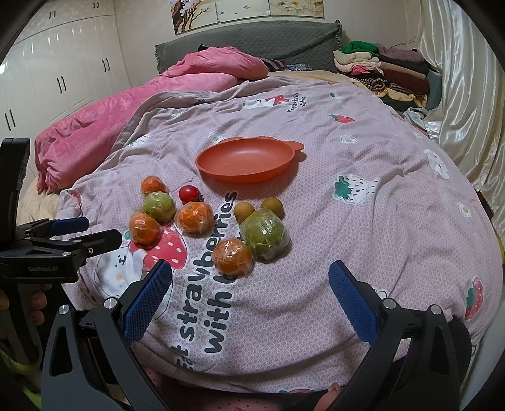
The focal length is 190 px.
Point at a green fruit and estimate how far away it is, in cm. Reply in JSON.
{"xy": [262, 230], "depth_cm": 18.4}
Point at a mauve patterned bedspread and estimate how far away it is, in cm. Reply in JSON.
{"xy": [376, 197], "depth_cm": 20.4}
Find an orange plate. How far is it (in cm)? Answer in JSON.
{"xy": [239, 159], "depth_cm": 31.8}
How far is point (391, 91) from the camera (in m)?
1.051
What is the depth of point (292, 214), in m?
0.221
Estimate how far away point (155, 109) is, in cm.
48.3
